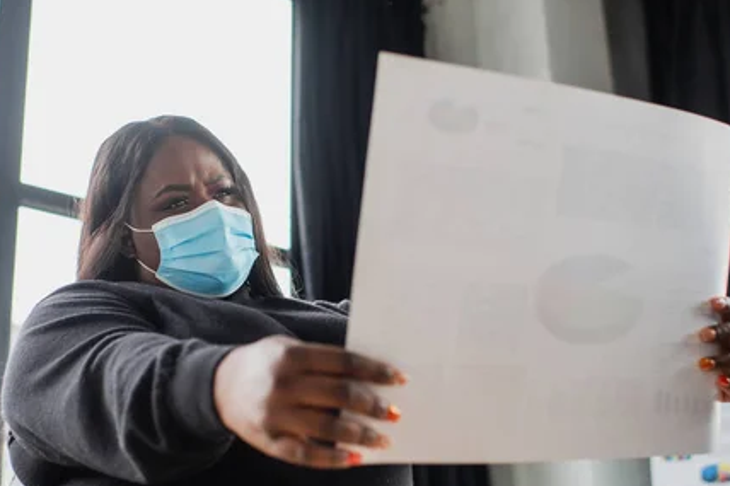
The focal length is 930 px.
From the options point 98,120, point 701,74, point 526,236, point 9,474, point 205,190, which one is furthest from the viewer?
point 701,74

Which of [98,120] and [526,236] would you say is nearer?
[526,236]

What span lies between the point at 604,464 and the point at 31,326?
5.79ft

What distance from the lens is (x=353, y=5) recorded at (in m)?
2.69

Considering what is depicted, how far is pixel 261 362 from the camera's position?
22.6 inches

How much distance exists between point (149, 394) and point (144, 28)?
1869 millimetres

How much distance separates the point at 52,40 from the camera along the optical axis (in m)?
2.15

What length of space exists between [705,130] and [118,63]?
5.48 ft

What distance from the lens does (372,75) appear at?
8.71 ft

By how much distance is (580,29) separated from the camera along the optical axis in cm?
273

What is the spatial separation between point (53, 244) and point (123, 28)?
0.61m

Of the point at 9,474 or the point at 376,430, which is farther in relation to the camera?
the point at 9,474

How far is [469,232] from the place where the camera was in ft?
2.28

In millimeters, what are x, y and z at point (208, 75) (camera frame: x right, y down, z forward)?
(-402, -430, 2411)

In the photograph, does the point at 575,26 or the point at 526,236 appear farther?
the point at 575,26

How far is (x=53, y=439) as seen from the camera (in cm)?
75

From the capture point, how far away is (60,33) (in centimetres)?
217

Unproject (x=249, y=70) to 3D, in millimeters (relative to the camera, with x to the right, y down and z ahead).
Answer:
(-310, -462, 2520)

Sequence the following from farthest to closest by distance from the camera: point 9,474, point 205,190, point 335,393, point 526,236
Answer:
point 9,474 → point 205,190 → point 526,236 → point 335,393

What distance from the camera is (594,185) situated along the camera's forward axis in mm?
784

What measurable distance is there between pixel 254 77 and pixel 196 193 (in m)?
1.48

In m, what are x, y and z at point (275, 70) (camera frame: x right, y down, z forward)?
(-0.25, -0.48, 2.59)

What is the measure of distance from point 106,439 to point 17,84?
1517 millimetres
